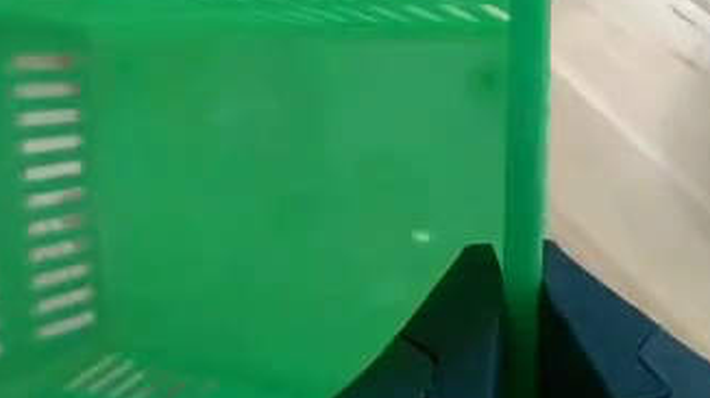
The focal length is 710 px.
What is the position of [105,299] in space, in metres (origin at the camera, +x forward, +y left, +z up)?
(0.194, 0.064, -0.026)

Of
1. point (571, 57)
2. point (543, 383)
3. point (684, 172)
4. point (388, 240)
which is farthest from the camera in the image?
point (571, 57)

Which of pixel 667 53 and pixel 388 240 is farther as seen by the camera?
pixel 667 53

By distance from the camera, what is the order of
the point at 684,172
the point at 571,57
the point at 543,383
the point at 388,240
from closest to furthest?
the point at 543,383, the point at 388,240, the point at 684,172, the point at 571,57

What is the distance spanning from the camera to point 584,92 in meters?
0.32

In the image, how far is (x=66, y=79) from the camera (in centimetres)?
17.9

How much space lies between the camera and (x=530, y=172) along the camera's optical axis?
8.5 centimetres

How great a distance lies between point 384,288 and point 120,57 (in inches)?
3.44

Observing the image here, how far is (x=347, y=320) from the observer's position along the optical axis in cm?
17.9

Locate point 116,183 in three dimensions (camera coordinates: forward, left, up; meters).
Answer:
(0.188, 0.060, 0.004)

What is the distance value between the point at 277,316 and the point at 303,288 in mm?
10

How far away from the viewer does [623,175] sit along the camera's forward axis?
0.30 m

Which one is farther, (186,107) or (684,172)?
(684,172)

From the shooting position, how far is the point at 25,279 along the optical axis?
178 mm

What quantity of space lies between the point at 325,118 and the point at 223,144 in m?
0.03

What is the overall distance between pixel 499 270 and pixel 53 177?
129mm

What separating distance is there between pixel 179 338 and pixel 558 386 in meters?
0.13

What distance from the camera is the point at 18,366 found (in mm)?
176

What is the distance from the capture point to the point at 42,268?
0.18 m

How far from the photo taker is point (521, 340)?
88 mm

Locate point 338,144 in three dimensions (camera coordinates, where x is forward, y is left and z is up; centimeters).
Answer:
(17.3, 0.4, 1.3)

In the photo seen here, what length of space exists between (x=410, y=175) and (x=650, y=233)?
161mm

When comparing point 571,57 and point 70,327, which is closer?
point 70,327
